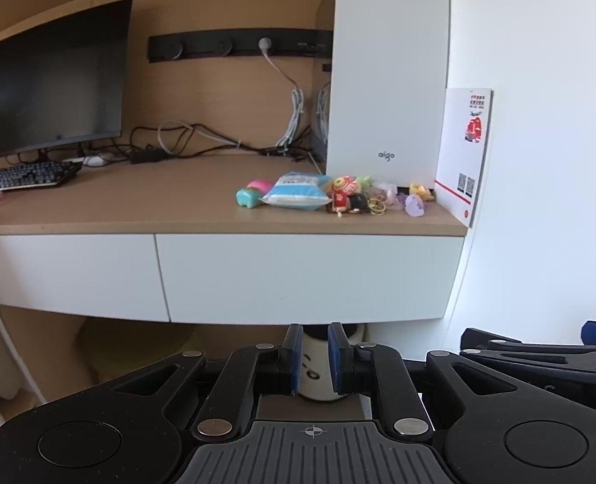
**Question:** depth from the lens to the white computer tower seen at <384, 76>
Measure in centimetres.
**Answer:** About 49.9 cm.

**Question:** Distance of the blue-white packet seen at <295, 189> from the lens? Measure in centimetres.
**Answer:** About 47.1 cm from the camera.

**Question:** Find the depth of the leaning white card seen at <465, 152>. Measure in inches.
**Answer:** Around 18.2 in.

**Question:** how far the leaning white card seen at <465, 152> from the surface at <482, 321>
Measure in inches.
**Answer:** About 10.3 in, straight-line.

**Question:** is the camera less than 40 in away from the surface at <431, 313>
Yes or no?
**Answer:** Yes.

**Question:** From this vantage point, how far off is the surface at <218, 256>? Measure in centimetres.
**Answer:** About 46.3 cm from the camera.

